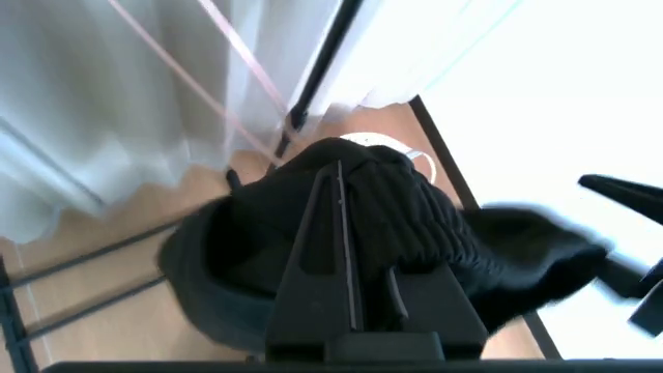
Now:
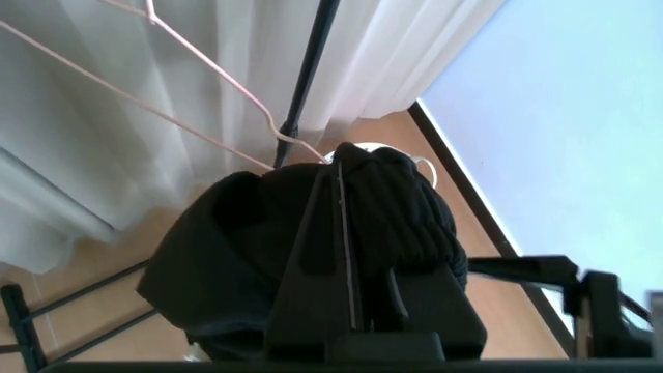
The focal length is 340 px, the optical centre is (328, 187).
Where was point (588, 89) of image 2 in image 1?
[592, 97]
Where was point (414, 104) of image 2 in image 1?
[416, 97]
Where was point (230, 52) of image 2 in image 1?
[239, 29]
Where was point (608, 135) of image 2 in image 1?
[606, 144]
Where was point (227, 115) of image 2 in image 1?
[229, 95]
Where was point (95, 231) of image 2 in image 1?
[83, 203]
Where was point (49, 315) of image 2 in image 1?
[30, 286]
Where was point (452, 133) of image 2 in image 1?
[450, 130]
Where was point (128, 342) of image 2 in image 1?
[113, 318]
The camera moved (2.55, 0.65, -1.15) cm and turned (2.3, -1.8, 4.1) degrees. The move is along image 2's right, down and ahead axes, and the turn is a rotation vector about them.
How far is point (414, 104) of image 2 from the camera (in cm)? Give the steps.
Match in image 1: (416, 97)
Lens distortion: small
With the camera's turn undone = (416, 97) rotated by (-2.3, 1.8, -4.1) degrees = (420, 104)
Shift in x = 420 − 414 = 6 px, too small to triangulate
Depth by eye ≈ 172.5 cm
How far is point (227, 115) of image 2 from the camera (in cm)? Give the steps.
Match in image 1: (229, 95)
Lens distortion: small
With the camera's turn undone = (229, 95) rotated by (-2.3, 1.8, -4.1) degrees = (236, 117)
Shift in x = 236 − 227 = 9 px, too small to triangulate
Depth by eye ≈ 89.0 cm
